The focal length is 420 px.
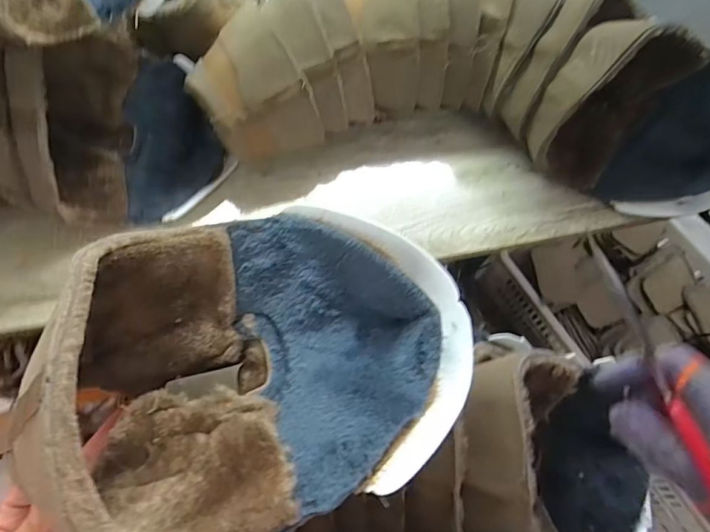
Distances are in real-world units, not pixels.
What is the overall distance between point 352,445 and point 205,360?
114 mm

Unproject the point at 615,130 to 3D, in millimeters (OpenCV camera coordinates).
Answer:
(316, -167, 524)

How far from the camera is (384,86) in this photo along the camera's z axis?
49.7cm

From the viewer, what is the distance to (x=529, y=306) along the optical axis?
0.895 m

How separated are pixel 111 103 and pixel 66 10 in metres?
0.108

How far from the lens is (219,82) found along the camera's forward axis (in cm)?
42.1

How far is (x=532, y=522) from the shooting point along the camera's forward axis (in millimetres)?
294

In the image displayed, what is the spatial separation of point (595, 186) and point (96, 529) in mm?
587

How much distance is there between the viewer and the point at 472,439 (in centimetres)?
30.0

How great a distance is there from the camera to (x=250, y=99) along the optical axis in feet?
1.403

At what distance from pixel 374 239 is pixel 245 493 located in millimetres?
166

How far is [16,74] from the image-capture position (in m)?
0.366

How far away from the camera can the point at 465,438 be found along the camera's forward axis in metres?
0.298

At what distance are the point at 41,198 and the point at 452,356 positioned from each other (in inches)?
16.16

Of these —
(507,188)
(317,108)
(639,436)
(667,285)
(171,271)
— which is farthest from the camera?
(667,285)

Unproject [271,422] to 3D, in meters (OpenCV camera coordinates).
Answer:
(-0.048, 0.087, 0.239)

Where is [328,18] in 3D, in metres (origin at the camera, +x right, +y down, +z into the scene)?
(-0.030, -0.266, 0.439)

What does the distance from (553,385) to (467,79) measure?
362 millimetres

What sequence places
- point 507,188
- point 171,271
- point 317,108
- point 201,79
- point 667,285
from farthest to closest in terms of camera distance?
point 667,285
point 507,188
point 317,108
point 201,79
point 171,271

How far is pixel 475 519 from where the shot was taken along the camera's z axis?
0.989ft

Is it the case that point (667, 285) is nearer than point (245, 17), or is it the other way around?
point (245, 17)

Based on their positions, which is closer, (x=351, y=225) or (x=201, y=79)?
(x=351, y=225)
